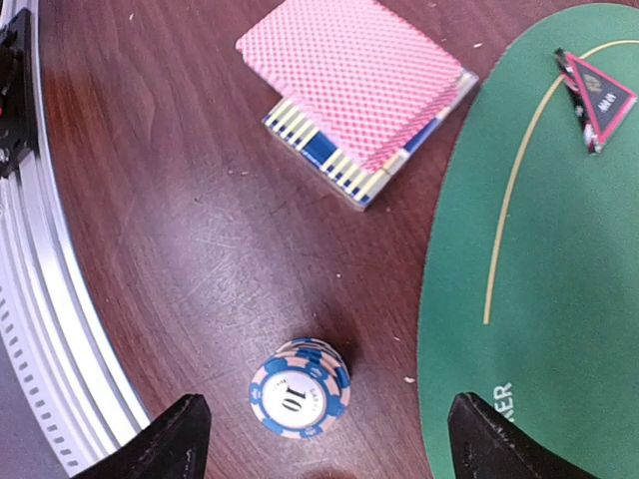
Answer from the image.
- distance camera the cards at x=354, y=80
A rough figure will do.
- Somewhere near 14 cm.
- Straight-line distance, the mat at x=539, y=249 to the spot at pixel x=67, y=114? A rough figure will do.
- My estimate is 33 cm.
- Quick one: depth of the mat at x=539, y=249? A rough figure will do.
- Somewhere near 16 cm.
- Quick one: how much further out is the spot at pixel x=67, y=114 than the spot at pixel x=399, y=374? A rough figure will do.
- Around 3 cm, I think.
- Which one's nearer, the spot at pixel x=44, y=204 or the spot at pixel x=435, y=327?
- The nearer one is the spot at pixel x=435, y=327.
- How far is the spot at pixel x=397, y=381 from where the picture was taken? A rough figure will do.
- Estimated at 16 cm.
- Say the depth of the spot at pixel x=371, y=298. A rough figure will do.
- Maybe 17 cm.
